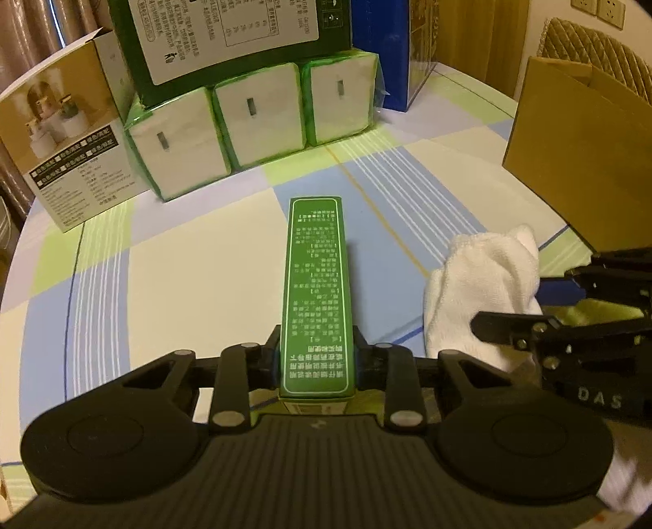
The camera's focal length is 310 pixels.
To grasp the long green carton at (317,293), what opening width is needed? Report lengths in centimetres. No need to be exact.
3 centimetres
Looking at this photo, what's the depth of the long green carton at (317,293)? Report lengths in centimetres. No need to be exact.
13 centimetres
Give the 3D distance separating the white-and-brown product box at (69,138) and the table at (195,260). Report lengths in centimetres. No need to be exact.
19 centimetres
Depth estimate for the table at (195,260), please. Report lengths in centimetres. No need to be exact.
23 centimetres
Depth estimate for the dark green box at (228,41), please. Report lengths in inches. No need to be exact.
8 inches
